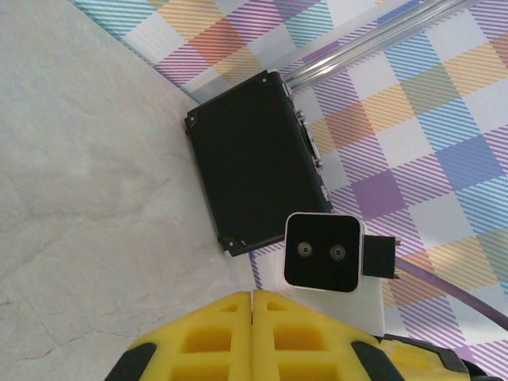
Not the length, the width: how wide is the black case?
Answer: Probably around 21.2 cm.
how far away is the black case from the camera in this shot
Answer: It's about 55.8 cm away.
